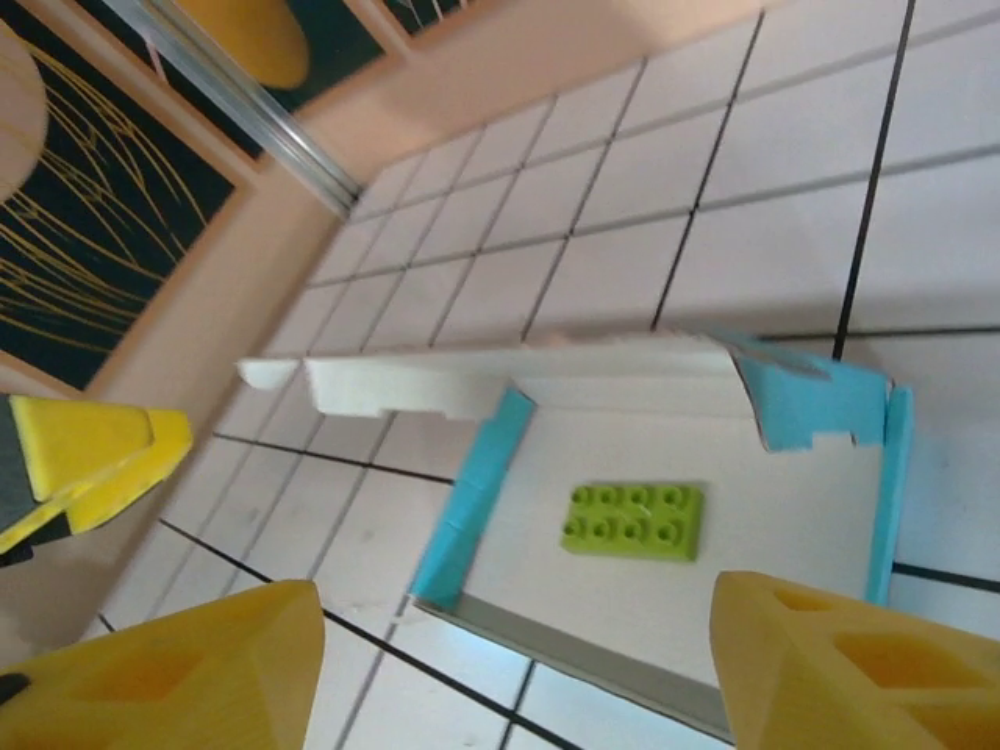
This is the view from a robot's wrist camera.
Would the left arm have the shorter reach to the box at [692, 410], if arms stood at the photo's left and right edges?
no
Suppose the left side of the image were blacked out. Would the part of the box at [692, 410] be hidden?
no
Suppose the picture were reflected as in a mirror. Where would the gripper sit relative to the lime-green block at [613, 519], right or left?
right
